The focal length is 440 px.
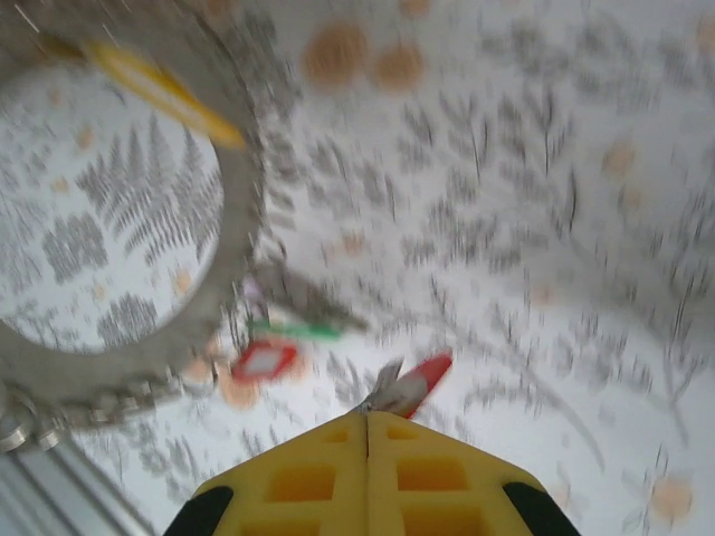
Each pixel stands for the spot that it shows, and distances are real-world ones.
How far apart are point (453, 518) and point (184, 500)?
264mm

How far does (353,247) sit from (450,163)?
0.218 feet

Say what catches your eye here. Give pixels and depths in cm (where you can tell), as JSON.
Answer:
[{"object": "green tag", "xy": [299, 328], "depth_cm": 24.4}, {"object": "red key", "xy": [410, 386]}]

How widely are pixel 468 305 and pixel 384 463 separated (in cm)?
15.0

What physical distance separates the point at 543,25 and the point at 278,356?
8.58 inches

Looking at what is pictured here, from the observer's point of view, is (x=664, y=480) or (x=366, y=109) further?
(x=366, y=109)

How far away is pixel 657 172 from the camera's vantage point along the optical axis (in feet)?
0.602

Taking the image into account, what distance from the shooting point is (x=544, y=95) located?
0.204m

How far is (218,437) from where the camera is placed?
0.851 feet

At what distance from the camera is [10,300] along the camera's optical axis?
352 mm

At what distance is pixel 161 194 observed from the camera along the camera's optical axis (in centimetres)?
29.5

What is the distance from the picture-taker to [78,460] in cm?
30.3

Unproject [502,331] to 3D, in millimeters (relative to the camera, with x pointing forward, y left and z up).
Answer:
(203, -66, -30)

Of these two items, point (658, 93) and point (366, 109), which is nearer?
point (658, 93)

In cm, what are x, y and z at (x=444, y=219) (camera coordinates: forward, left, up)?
(21.8, -4.2, 2.4)

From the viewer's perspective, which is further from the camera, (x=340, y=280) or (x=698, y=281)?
(x=340, y=280)

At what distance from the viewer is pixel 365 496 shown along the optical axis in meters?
0.060

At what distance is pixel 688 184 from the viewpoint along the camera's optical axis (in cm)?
17.9
